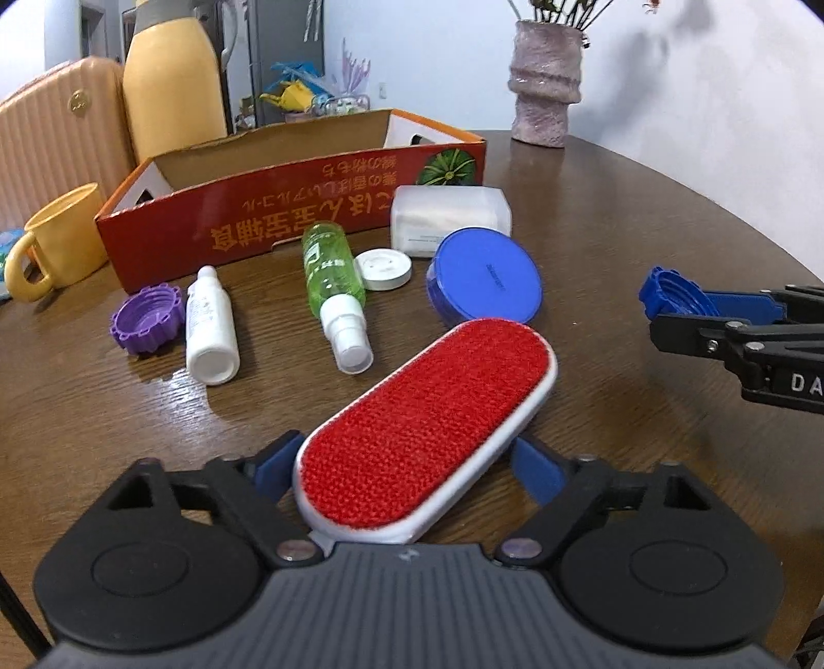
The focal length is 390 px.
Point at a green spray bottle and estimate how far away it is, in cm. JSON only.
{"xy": [336, 291], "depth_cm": 20.2}
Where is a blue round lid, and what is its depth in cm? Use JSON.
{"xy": [487, 277], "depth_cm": 20.6}
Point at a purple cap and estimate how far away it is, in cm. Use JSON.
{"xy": [144, 312], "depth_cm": 21.8}
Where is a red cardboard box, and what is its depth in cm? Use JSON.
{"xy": [216, 203], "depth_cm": 23.9}
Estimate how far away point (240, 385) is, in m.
0.187
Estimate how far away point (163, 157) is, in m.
0.358
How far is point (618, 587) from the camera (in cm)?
4.5
